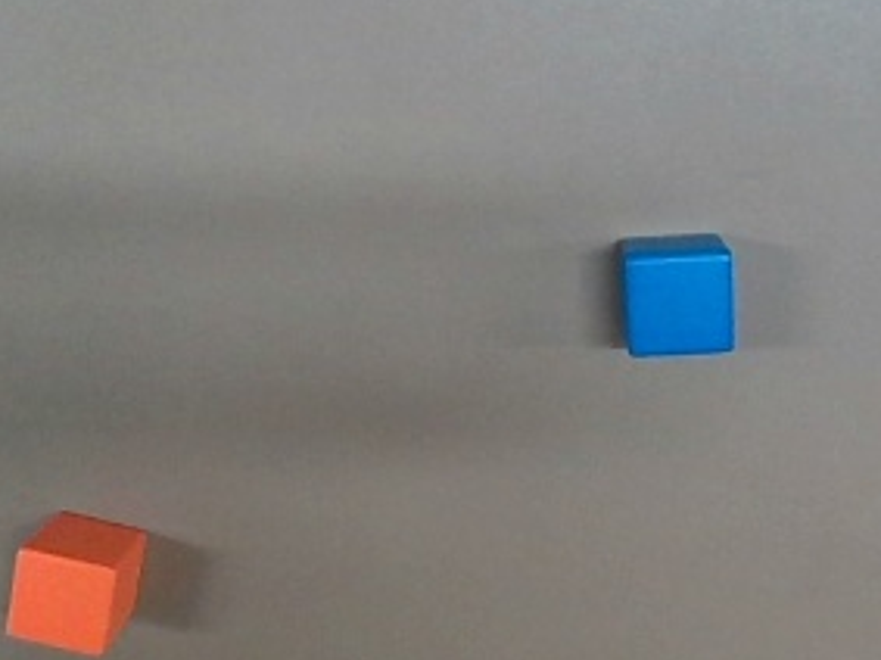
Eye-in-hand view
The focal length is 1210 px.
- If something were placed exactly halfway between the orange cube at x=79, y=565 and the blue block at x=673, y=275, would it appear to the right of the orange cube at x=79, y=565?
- yes
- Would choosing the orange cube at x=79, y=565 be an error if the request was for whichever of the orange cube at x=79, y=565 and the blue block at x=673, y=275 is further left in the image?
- no
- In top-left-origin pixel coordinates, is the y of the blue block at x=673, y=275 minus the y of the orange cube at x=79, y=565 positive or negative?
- negative
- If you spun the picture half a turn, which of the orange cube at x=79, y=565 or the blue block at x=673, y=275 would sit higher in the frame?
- the orange cube
